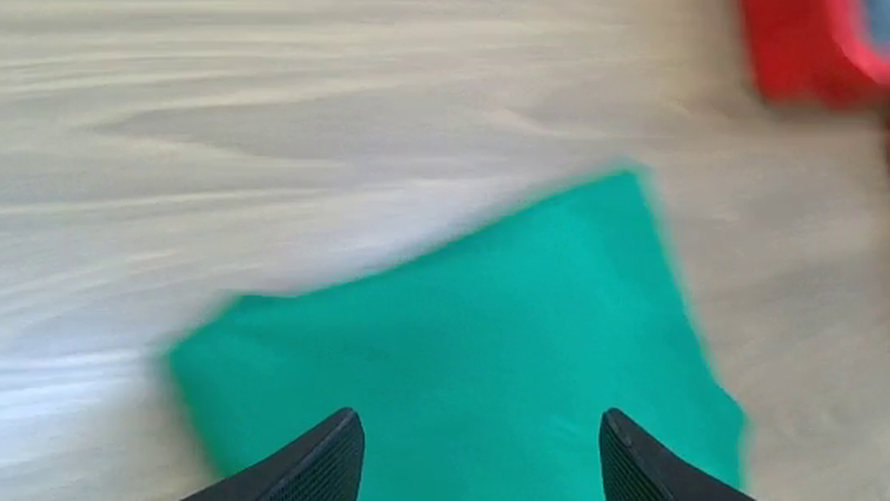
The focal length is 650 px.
The green cloth at [479, 355] is located 143 mm from the end effector's fingertips.
